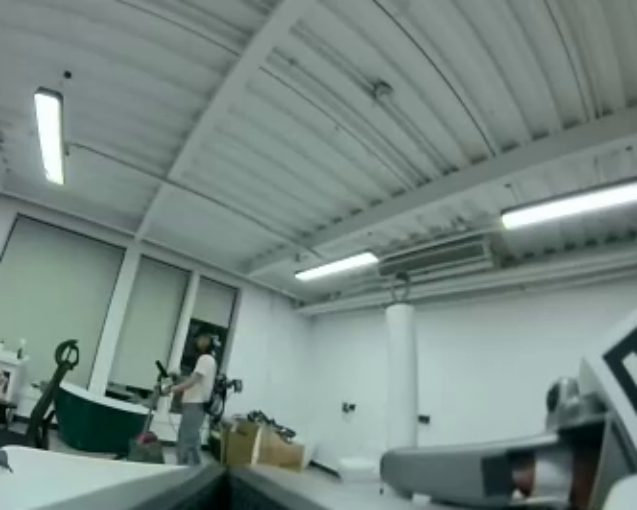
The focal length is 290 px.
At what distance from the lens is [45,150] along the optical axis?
1.553 meters

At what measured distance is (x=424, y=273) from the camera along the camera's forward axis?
11.142 feet

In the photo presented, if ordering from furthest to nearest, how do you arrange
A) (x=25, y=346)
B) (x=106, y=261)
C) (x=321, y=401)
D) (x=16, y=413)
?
(x=321, y=401)
(x=106, y=261)
(x=25, y=346)
(x=16, y=413)

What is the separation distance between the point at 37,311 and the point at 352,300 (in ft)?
13.126

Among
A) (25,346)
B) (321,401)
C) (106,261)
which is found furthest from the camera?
(321,401)

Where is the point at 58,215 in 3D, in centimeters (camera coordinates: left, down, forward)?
(308.6, -67.4, 265.0)

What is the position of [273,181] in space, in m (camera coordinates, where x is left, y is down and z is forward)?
(0.374, -0.658, 2.584)

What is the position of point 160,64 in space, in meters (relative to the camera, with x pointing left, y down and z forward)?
(0.856, -1.239, 1.509)

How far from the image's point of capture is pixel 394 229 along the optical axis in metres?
3.078

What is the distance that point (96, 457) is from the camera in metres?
1.694

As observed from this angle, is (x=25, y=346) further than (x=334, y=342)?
No

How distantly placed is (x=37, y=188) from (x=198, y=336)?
8.823 feet

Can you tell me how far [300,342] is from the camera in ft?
15.323

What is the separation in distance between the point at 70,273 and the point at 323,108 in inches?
126.76

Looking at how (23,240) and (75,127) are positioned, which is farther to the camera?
(23,240)

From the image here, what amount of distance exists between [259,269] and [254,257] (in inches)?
10.28

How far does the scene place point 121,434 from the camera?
78.87 inches

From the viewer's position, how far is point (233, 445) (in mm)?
2605

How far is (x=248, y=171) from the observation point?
2.462 m

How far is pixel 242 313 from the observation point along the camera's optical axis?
404.7cm

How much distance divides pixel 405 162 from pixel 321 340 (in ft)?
10.205

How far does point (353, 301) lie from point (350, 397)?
4.314 ft

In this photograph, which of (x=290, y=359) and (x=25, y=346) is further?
(x=290, y=359)
